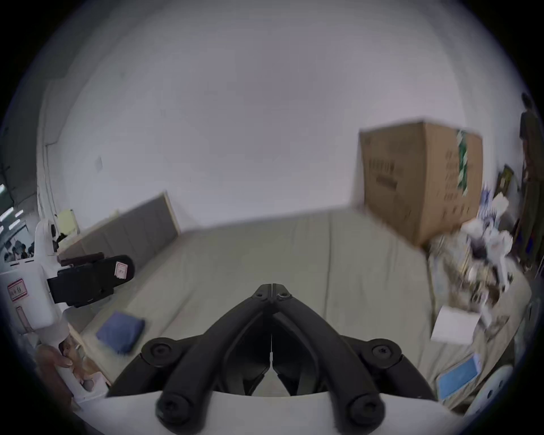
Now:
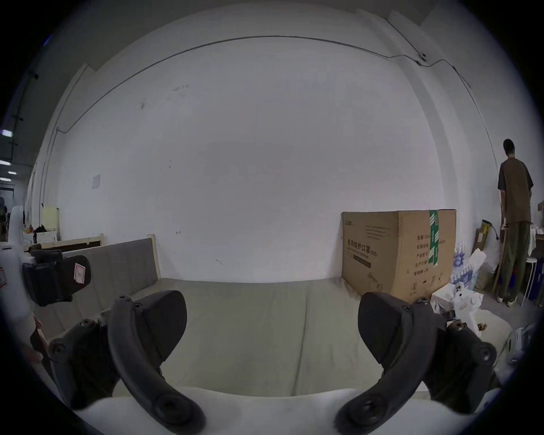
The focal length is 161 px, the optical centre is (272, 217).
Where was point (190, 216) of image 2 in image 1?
[197, 161]
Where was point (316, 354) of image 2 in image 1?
[344, 287]
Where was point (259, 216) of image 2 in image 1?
[268, 145]
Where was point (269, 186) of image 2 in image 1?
[273, 111]
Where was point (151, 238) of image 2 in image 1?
[164, 195]
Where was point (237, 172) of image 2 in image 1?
[236, 104]
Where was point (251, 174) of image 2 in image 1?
[252, 103]
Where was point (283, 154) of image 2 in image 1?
[284, 77]
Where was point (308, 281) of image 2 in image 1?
[330, 209]
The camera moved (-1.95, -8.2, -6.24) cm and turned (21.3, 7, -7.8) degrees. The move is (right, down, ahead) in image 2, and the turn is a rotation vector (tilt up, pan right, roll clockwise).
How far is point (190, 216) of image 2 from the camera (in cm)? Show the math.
In image 1: (197, 161)
Lens distortion: too large to triangulate
Estimated depth ≈ 112.3 cm
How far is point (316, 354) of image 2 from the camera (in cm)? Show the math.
In image 1: (344, 287)
Lens distortion: too large to triangulate
Estimated depth ≈ 40.5 cm
